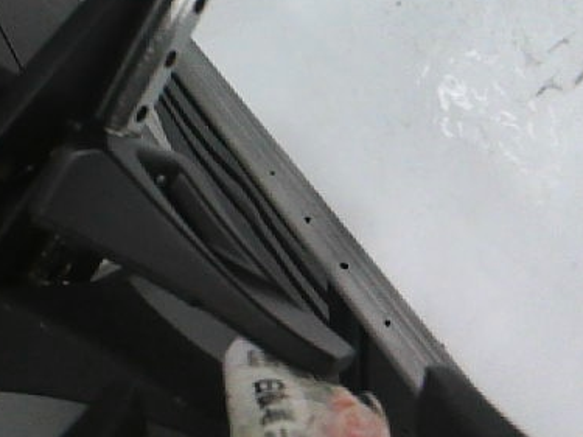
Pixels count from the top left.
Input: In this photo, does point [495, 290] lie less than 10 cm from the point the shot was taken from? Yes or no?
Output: no
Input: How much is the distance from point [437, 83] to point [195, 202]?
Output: The distance is about 14.5 cm.
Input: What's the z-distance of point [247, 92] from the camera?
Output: Around 37.7 cm.
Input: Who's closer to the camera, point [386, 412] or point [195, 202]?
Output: I'd say point [195, 202].
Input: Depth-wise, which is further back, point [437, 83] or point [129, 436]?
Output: Point [437, 83] is the farther one.
